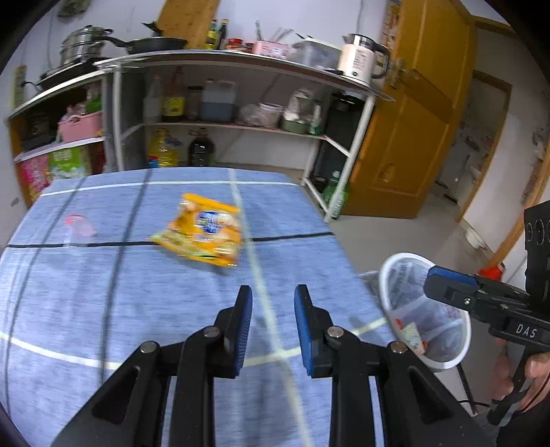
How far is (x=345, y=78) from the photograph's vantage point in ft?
1.96

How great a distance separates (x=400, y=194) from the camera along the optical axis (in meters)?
1.22

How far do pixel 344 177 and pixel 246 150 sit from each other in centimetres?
61.3

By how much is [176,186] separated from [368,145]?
964 millimetres

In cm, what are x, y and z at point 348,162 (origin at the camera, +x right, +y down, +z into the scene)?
(35.7, -34.0, 89.6)

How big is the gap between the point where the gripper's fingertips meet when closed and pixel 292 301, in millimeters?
101

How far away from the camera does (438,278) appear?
117 millimetres

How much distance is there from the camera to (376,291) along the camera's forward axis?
0.29 m

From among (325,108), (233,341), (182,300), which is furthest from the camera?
(325,108)

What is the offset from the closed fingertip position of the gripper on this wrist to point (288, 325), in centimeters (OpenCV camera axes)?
(1.7, 5.5, 6.8)

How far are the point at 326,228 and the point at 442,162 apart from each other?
1.49 metres

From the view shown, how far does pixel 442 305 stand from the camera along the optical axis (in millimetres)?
330

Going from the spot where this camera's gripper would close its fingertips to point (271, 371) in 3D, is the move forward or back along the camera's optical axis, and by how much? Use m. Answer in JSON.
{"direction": "forward", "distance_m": 0.028}

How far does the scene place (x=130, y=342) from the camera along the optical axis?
0.472ft

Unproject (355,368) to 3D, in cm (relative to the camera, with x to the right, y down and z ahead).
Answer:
(2.9, 4.5, 5.8)

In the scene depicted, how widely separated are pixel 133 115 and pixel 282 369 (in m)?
1.07

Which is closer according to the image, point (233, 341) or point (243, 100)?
point (233, 341)

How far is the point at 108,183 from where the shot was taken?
12.22 inches

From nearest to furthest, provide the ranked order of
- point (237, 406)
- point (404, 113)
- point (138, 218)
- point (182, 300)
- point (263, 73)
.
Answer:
point (237, 406) < point (182, 300) < point (138, 218) < point (404, 113) < point (263, 73)

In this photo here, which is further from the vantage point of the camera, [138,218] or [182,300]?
[138,218]

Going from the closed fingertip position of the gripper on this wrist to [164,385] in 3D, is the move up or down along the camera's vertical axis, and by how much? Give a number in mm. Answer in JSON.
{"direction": "down", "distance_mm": 20}

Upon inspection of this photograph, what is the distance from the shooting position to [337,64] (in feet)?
2.36

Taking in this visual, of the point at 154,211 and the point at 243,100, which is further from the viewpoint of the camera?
the point at 243,100

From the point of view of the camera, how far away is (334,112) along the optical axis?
1029 mm

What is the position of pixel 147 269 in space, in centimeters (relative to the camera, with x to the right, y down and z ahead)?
(-14.2, 3.8, 20.9)

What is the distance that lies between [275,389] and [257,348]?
0.141ft

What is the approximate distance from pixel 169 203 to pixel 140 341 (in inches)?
8.63
